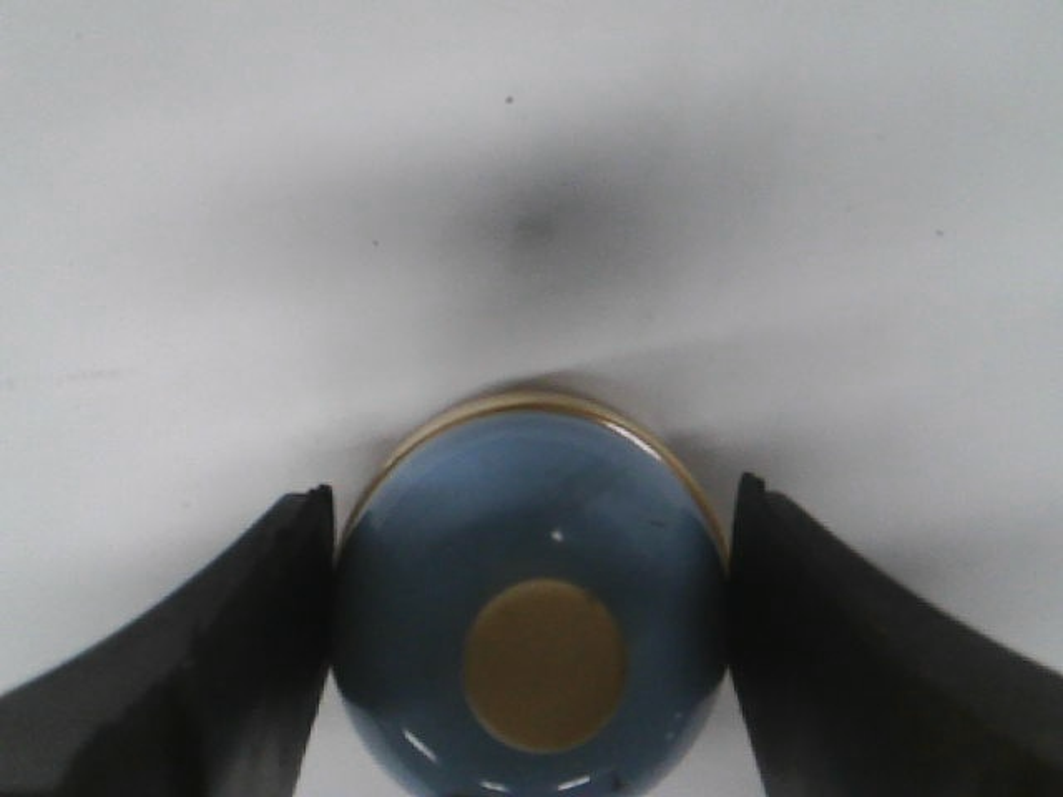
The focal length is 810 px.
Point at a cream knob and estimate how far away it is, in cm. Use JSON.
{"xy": [543, 663], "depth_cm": 10.1}
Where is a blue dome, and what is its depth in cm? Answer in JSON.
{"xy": [535, 550], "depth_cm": 10.2}
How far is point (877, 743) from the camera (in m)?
0.079
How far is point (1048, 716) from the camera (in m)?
0.066
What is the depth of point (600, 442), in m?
0.110
